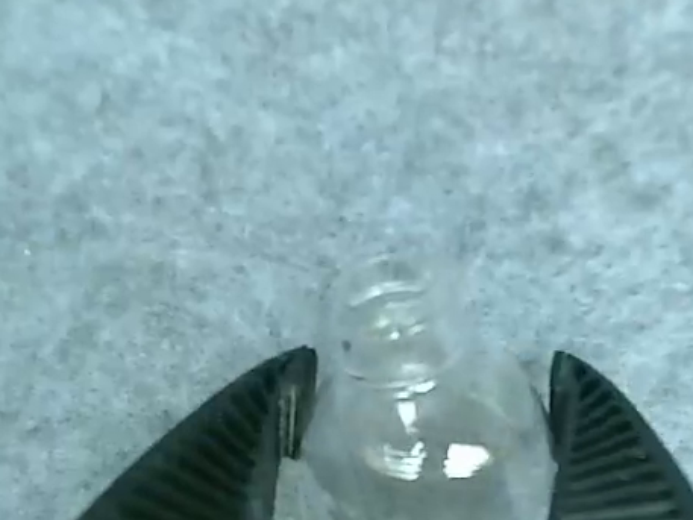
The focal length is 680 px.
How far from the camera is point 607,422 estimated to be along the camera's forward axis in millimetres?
102

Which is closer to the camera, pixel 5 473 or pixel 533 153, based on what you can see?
pixel 533 153

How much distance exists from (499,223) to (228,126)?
4.8 cm

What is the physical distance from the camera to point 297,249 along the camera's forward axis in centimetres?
12.1

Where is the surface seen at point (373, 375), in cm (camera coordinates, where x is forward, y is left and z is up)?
(12.3, -0.5, -2.1)

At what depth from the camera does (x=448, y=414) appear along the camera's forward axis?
124 mm

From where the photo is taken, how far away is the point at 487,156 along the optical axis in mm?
111

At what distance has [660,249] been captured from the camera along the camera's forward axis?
0.116 meters

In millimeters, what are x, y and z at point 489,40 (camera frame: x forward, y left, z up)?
(104, -22, 34)

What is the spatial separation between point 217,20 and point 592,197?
67 mm

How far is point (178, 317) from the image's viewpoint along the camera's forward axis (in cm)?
12.9

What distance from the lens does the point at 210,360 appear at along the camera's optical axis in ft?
0.435

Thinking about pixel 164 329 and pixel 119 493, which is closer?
pixel 119 493

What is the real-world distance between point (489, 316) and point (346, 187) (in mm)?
36

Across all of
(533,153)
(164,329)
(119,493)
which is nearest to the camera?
(119,493)

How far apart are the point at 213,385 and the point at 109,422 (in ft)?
0.077

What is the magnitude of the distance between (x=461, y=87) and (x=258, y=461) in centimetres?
6.5

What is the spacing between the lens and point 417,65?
0.106 metres

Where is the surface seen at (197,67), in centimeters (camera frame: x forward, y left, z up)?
(10.9, 2.3, 3.0)

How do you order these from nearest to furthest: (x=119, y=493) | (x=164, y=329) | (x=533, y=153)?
1. (x=119, y=493)
2. (x=533, y=153)
3. (x=164, y=329)

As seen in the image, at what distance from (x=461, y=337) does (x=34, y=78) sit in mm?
83

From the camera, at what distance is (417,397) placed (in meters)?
0.123

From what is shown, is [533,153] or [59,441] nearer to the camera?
[533,153]
